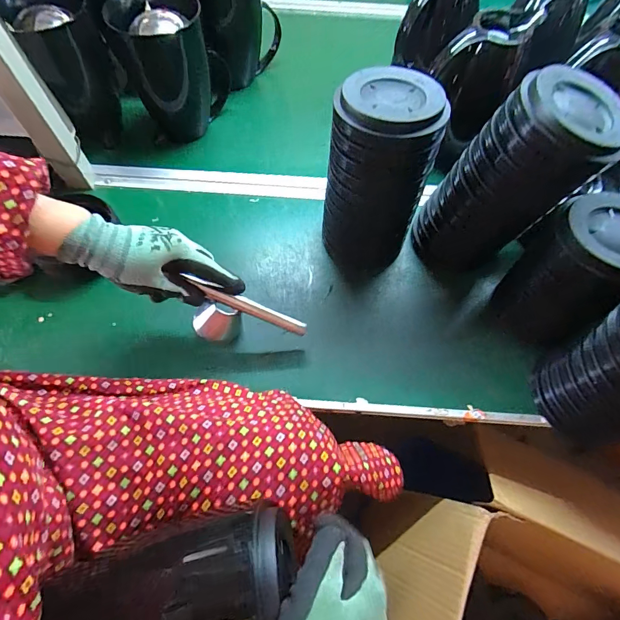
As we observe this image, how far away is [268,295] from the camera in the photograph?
1.791 feet

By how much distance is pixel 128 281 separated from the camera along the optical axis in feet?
1.262

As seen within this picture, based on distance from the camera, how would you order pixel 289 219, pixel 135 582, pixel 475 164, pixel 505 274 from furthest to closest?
pixel 289 219 > pixel 505 274 > pixel 475 164 > pixel 135 582

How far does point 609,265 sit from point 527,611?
58.8cm

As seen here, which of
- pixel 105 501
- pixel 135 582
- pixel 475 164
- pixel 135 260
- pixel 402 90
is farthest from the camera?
pixel 475 164

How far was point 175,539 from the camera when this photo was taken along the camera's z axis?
28.3cm

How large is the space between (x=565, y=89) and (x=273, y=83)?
544mm

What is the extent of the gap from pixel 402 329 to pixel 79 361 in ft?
1.429

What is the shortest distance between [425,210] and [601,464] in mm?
1169

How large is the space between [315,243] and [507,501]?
42.2 centimetres

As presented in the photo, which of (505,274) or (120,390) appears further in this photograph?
(505,274)

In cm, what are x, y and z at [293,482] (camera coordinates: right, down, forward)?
(-1.5, 15.6, 34.5)

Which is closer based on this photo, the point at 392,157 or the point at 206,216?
the point at 392,157

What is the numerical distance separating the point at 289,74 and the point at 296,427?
2.312 feet

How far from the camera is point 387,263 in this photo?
21.94 inches

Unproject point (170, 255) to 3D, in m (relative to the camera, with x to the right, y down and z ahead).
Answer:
(-0.144, -0.057, 0.393)

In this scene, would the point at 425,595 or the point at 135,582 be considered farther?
the point at 425,595

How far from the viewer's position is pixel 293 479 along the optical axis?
1.136 ft

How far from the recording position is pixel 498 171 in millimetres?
432

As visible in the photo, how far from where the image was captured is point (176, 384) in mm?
440

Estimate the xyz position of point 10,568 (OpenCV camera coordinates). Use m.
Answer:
(-0.154, 0.133, 0.196)

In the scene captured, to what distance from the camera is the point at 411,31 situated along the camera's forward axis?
0.605m

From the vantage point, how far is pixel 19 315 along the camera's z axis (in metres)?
0.519
